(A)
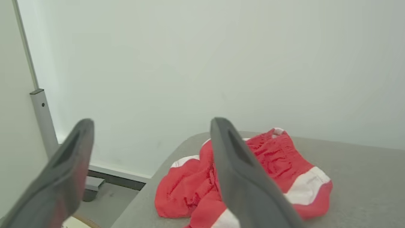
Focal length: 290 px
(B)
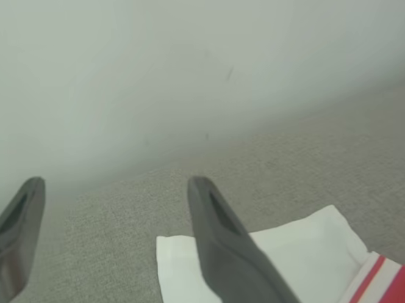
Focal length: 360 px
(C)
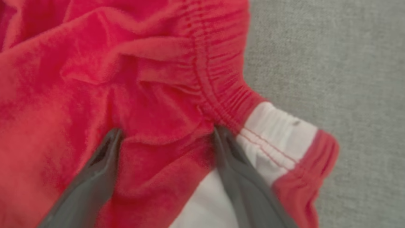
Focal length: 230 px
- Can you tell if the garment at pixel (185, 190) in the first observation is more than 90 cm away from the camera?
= no
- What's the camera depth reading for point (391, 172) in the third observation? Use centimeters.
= 10.1
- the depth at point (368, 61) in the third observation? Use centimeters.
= 10.9
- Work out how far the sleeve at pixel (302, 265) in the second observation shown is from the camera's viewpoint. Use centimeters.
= 27.0
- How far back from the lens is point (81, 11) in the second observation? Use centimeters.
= 34.6
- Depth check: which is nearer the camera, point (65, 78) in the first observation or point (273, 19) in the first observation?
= point (273, 19) in the first observation
